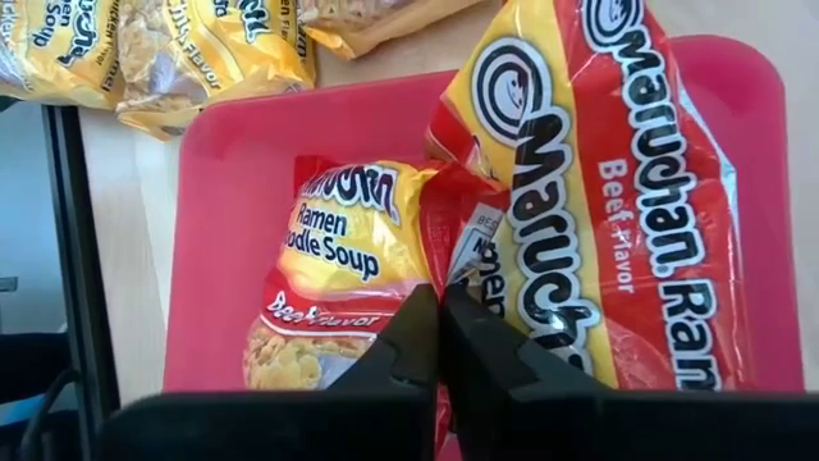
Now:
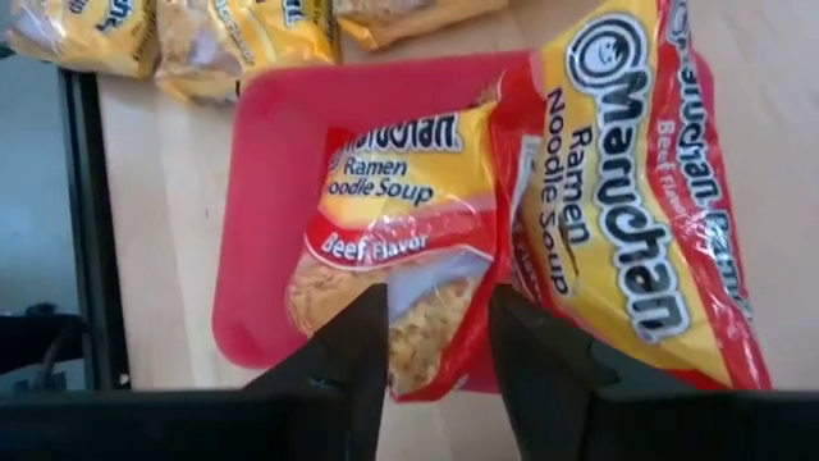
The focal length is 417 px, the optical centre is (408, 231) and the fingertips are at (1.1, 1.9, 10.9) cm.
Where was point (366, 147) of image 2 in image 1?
[317, 193]
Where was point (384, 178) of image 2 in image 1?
[329, 238]
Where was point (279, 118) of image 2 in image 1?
[238, 153]
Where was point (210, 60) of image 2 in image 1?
[170, 88]
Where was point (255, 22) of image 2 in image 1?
[214, 40]
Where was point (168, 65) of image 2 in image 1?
[129, 97]
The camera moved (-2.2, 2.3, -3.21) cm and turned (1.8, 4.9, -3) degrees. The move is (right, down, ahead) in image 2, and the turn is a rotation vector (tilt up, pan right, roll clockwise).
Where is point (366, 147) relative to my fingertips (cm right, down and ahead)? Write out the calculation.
In image 1: (317, 193)
Lens distortion: small
Without the rotation = (317, 193) rotated by (-1.8, -4.9, 3) degrees = (281, 200)
Disparity in x = 281 - 366 = -85 px
Pixels from centre = 281 - 408 = -127 px
Depth = (focal length · move right - pixels from centre · move ahead) / disparity = (417 · (-2.2) - (-127) · (-3.21)) / (-85) = (-917.4 - 407.67) / (-85) = -1325.07 / (-85) = 15.6 cm
Right of the camera = (x - centre x) · depth / focal length = (366 - 408) · 15.6 / 417 = -1.6 cm
Down from the camera = (y - centre y) · depth / focal length = (147 - 231) · 15.6 / 417 = -3.1 cm
From the fingertips = (right, down, depth) - fingertips = (-1.6, -3.1, 15.6) - (1.1, 1.9, 10.9) = (-2.7, -5.0, 4.7) cm
If I closed now, would that point be between the fingertips? no
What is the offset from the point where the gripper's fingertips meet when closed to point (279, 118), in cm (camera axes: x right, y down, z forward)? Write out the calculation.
In image 1: (238, 153)
Lens distortion: small
Without the rotation = (238, 153) rotated by (-1.8, -4.9, 3) degrees = (200, 154)
Disparity in x = 200 - 279 = -79 px
Pixels from centre = 200 - 408 = -208 px
Depth = (focal length · move right - pixels from centre · move ahead) / disparity = (417 · (-2.2) - (-208) · (-3.21)) / (-79) = (-917.4 - 667.68) / (-79) = -1585.08 / (-79) = 20.1 cm
Right of the camera = (x - centre x) · depth / focal length = (279 - 408) · 20.1 / 417 = -6.2 cm
Down from the camera = (y - centre y) · depth / focal length = (118 - 231) · 20.1 / 417 = -5.4 cm
From the fingertips = (right, down, depth) - fingertips = (-6.2, -5.4, 20.1) - (1.1, 1.9, 10.9) = (-7.3, -7.3, 9.2) cm
If I closed now, would that point be between the fingertips? no
